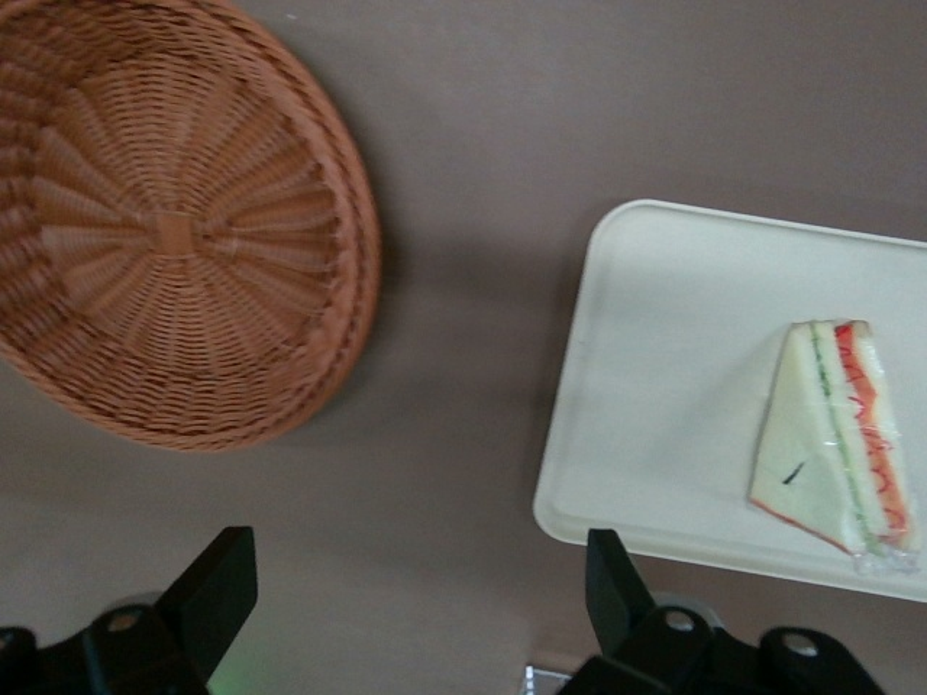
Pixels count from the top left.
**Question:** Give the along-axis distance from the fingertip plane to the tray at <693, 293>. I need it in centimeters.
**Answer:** 22.4

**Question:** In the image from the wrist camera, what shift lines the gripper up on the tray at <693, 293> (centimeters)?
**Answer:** right: 16.5, up: 5.7

